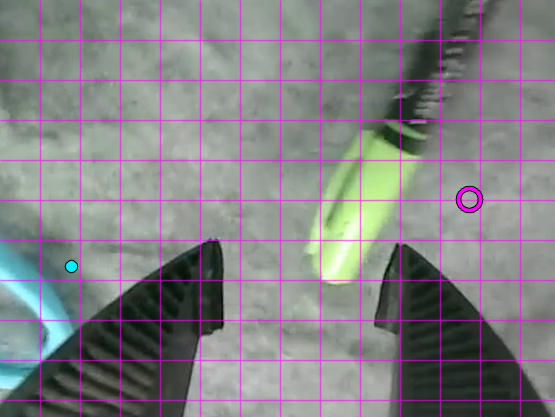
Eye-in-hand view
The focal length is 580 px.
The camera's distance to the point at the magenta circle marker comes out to 6.1 inches.
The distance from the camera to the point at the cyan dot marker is 6.6 inches.
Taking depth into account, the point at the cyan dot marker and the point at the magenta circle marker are 4.4 inches apart.
